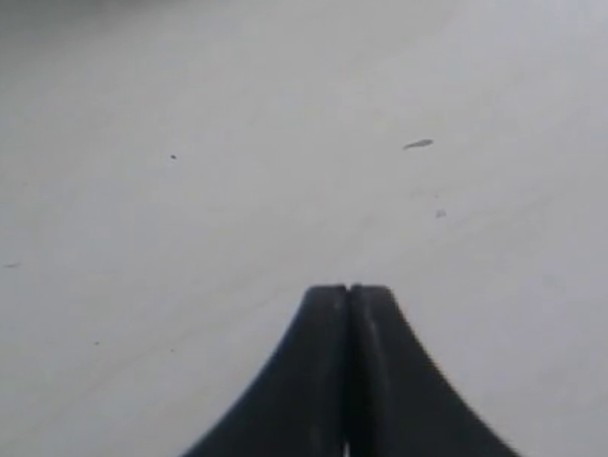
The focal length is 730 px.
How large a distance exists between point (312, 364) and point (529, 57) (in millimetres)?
265

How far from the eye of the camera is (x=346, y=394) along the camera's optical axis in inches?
4.00

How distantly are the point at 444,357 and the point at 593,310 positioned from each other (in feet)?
0.26

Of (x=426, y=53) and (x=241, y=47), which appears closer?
(x=241, y=47)

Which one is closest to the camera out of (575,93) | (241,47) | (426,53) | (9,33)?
(9,33)

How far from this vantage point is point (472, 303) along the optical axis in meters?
0.33

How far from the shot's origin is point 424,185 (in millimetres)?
315

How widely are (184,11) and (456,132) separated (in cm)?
12.5

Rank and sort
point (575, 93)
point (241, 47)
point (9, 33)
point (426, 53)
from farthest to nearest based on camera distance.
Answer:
point (575, 93) → point (426, 53) → point (241, 47) → point (9, 33)

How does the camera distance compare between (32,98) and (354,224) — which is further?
(354,224)

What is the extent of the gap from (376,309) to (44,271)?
0.20 metres

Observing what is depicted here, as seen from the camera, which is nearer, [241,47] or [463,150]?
[241,47]

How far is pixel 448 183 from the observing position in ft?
1.04

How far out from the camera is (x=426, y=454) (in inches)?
2.92

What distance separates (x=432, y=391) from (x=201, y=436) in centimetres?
23.4

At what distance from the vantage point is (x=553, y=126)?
32.8 centimetres

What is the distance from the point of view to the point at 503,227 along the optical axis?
0.33 m

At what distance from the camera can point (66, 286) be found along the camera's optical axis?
11.14 inches

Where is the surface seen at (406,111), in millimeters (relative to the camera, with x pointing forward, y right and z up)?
(308, 44, 49)

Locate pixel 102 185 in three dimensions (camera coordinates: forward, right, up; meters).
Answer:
(0.280, -0.075, 0.017)

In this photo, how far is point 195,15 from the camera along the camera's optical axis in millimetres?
279

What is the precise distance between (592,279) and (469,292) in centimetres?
6.4

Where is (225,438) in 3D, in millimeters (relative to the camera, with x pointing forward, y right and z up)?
(78, -8, -21)
